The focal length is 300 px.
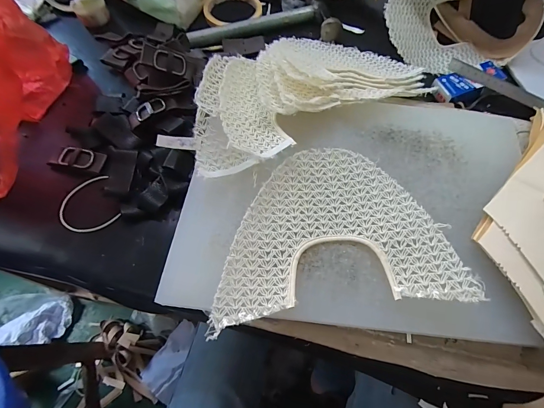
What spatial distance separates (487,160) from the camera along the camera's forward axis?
31.1cm

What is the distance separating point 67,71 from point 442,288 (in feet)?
1.731

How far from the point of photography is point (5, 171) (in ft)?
1.128

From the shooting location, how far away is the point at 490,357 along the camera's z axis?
24.3cm

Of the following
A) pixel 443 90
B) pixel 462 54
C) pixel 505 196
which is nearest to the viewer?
pixel 505 196

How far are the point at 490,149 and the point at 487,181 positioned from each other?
1.87 inches

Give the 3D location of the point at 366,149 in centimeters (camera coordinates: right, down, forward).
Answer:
(10.8, -6.0, 32.5)

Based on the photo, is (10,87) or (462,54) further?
(462,54)

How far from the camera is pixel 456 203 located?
0.290 meters

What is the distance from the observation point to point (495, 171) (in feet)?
0.992

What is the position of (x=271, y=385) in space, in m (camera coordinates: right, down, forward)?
(0.004, 0.520, 0.842)

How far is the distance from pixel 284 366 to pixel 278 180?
0.704 m

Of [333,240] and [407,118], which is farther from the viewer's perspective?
[407,118]

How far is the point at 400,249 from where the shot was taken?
261 mm

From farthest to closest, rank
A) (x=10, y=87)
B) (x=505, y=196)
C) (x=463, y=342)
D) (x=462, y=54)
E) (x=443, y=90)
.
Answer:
(x=462, y=54) > (x=443, y=90) > (x=10, y=87) > (x=505, y=196) > (x=463, y=342)

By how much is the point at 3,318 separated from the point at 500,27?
1.453 metres

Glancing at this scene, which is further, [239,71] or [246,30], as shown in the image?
[246,30]

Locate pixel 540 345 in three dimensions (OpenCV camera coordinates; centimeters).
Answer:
(22.1, 11.6, 22.1)

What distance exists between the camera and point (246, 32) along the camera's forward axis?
1.520 ft

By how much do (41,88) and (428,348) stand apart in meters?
0.556

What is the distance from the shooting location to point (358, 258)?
0.886 feet

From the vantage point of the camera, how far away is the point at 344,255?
272 mm

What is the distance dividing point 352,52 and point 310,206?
30.4 centimetres
